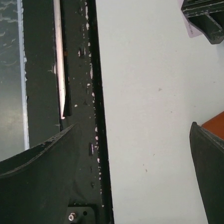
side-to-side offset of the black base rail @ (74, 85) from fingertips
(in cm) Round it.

10 centimetres to the left

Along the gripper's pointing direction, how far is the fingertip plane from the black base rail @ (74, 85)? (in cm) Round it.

16 centimetres

